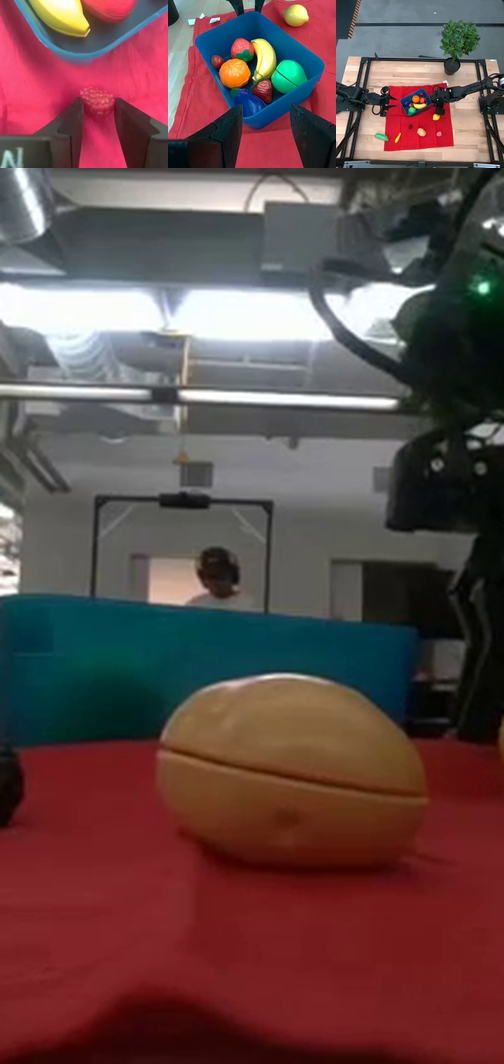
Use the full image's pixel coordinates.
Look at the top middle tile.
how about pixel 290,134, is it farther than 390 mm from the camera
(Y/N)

N

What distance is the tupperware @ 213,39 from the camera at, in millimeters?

278 mm

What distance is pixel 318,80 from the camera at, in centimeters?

18.2 cm

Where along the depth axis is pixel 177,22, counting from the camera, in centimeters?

44.6 cm

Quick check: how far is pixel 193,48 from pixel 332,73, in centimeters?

29.4 cm

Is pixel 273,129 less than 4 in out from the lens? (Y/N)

N

